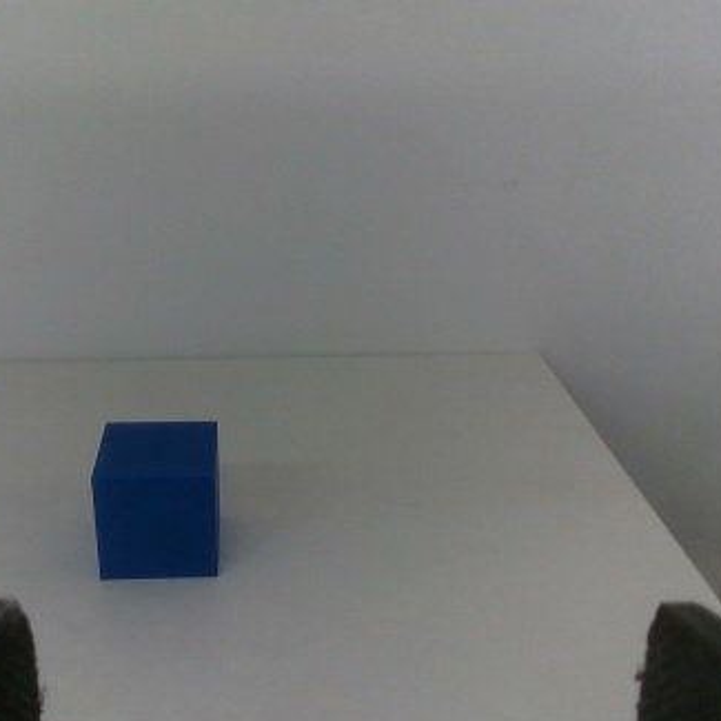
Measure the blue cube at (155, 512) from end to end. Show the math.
Actual span ≈ 7.0 cm
Opposite edges: (155, 422), (155, 577)
Span in pixels = 577 − 422 = 155 px
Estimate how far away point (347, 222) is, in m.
0.627
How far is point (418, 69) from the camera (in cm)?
59.1
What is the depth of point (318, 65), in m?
0.587
